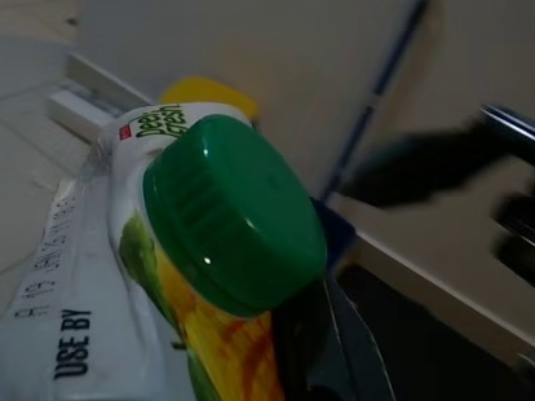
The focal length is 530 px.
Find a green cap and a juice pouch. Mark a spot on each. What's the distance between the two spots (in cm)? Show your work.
Green cap: pixel (230, 214), depth ~ 6.5 cm
Juice pouch: pixel (184, 230), depth ~ 6.7 cm
Offset in the image plane ~ 0.6 cm
Depth offset = 6.7 - 6.5 = 0.2 cm
Distance = sqrt(offset in the image plane**2 + depth offset**2) = sqrt(0.6**2 + 0.2**2) = 0.6 cm
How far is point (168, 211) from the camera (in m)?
0.07
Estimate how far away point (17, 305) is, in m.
0.07
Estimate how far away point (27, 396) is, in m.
0.07
